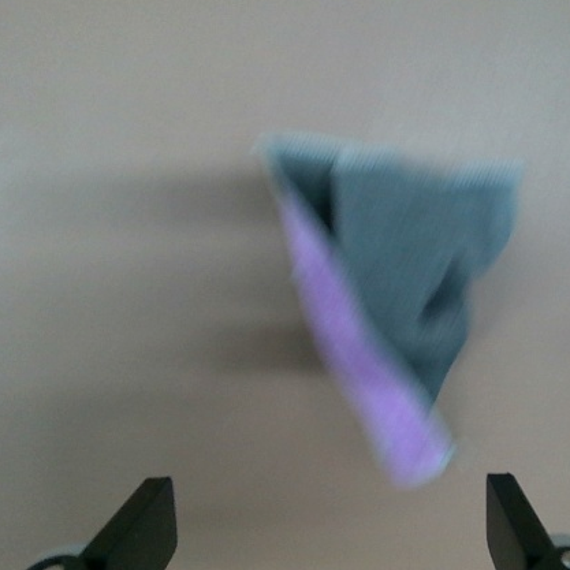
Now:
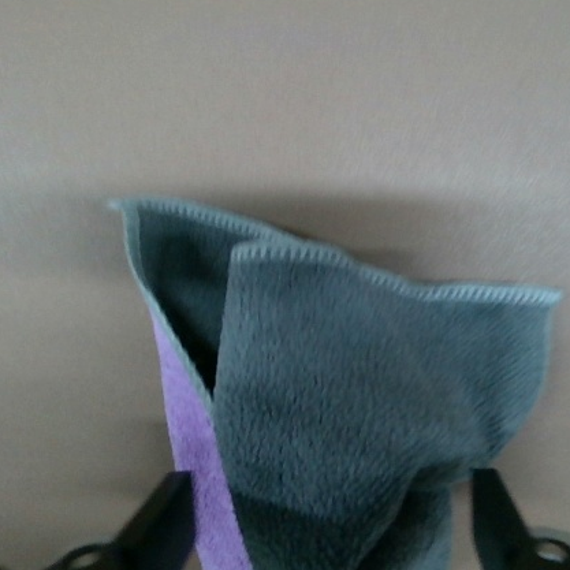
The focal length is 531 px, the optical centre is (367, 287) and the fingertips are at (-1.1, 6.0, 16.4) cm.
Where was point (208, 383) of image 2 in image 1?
[331, 232]
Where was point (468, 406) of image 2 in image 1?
[474, 234]
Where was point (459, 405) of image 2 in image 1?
[470, 232]
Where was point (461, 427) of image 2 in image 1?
[472, 240]
